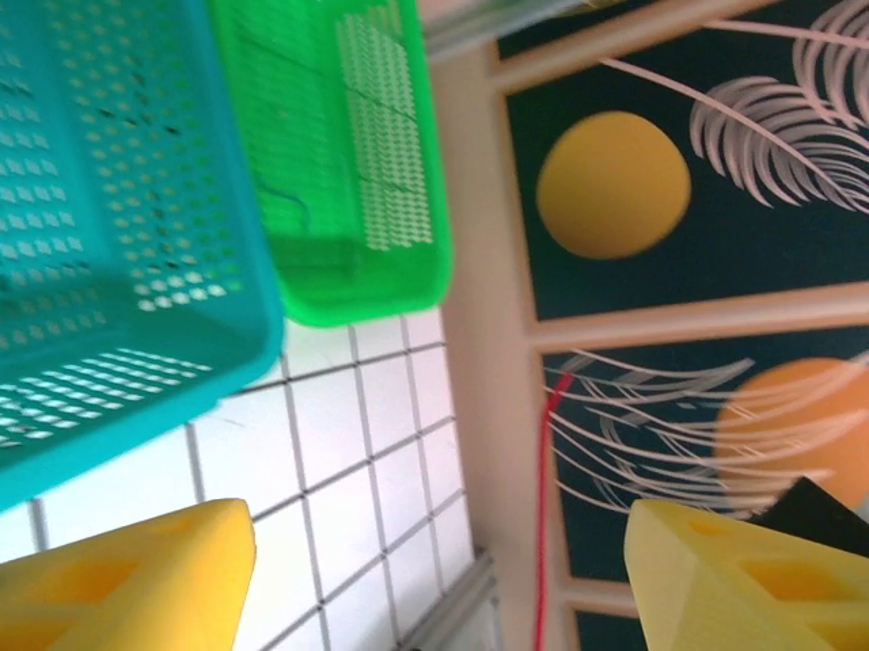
Should an alarm that triggers when the tile at (145, 484) is right of the gripper in the camera view stay silent?
[A] no
[B] yes
=> [B]
Would rotating the camera to the left push the tile at (145, 484) further from the centre of view?
[A] yes
[B] no
=> [B]
In the picture, is moving to the teal basket at (140, 304) from the centre a move towards or away from the left edge?
[A] towards
[B] away from
=> [A]
